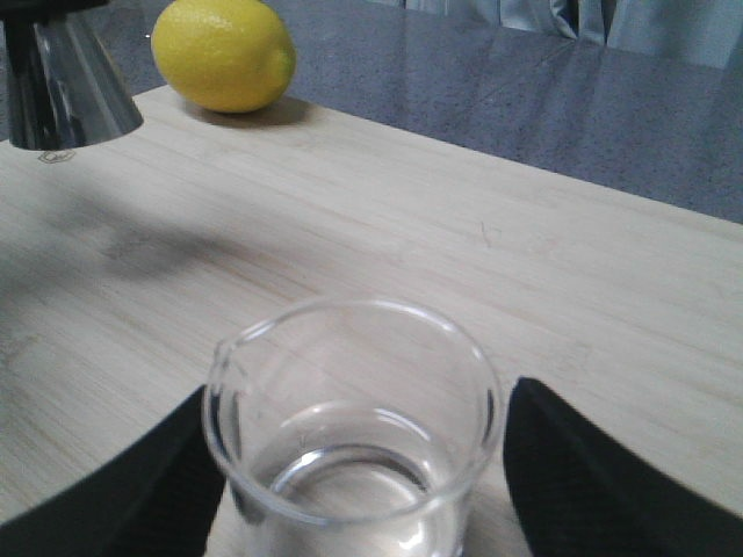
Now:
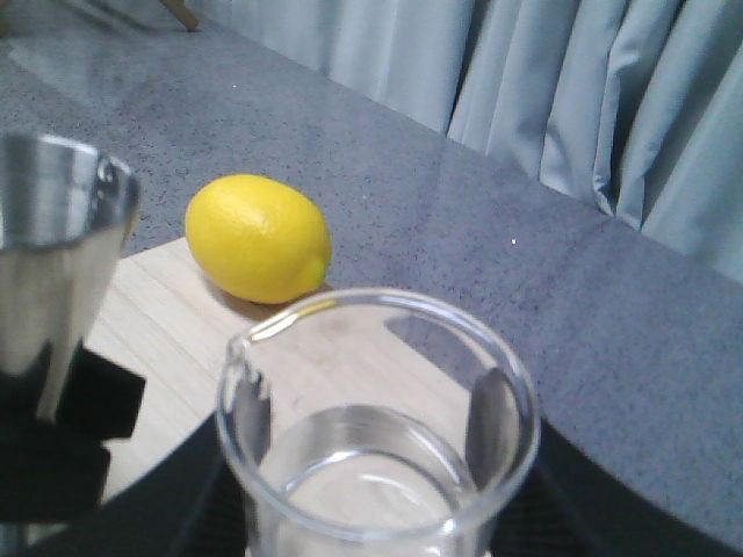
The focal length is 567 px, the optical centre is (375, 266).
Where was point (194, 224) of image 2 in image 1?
[159, 41]
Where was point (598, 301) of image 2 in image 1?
[569, 92]
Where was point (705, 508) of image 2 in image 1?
[688, 202]
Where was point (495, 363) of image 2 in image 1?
moved
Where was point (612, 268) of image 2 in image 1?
[580, 71]
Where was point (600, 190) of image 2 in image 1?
[560, 14]
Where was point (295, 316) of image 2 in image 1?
moved
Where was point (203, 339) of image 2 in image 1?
[190, 142]
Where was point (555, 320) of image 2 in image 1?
[529, 109]
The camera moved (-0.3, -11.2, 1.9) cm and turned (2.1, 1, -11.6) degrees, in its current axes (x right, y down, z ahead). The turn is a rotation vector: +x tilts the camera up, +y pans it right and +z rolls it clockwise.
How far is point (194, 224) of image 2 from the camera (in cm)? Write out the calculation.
In image 1: (159, 41)
Lens distortion: small
Corrected for the turn = (159, 41) rotated by (-2.1, -1, 11.6) degrees = (198, 24)
Shift in y = 24 - 224 = -200 px
Pixels from centre = 24 - 266 = -242 px
Depth = (focal length * move down - pixels from centre * move ahead) / shift = (567 * (-11.2) - (-242) * 1.9) / (-200) = (-6350.4 - (-459.8)) / (-200) = -5890.6 / (-200) = 29.5 cm
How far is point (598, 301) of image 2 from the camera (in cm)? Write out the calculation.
In image 1: (569, 92)
Lens distortion: small
Corrected for the turn = (569, 92) rotated by (-2.1, -1, 11.6) degrees = (585, 156)
Shift in y = 156 - 301 = -145 px
Pixels from centre = 156 - 266 = -110 px
Depth = (focal length * move down - pixels from centre * move ahead) / shift = (567 * (-11.2) - (-110) * 1.9) / (-145) = (-6350.4 - (-209)) / (-145) = -6141.4 / (-145) = 42.4 cm
